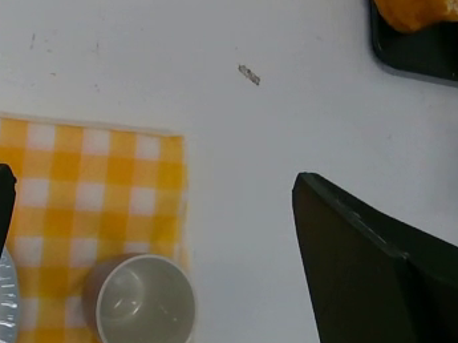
Estimate how far the cup sits to the left or right of the gripper tips. Use centimetres. -> left 2.0
